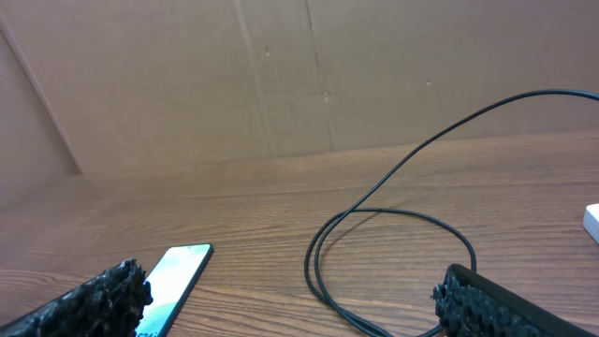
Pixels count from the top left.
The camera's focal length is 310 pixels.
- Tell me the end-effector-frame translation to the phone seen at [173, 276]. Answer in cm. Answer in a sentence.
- The hand-frame displacement from the fingertips to the phone seen at [173, 276] is 16.1cm to the left, 22.0cm down and 22.4cm forward.
